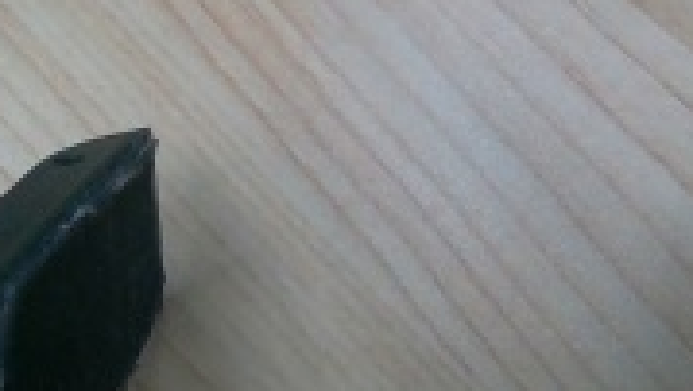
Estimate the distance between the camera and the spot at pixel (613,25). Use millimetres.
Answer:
119 mm
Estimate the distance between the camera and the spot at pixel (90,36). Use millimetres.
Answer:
123 mm
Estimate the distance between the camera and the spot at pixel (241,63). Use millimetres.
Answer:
119 mm
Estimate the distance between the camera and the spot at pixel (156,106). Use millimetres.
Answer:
117 mm
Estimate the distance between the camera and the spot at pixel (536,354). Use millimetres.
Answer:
100 mm
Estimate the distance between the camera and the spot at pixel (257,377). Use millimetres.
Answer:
101 mm
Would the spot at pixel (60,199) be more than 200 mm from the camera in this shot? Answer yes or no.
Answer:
No
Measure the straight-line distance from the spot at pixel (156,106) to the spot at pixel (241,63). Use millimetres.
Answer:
13 mm
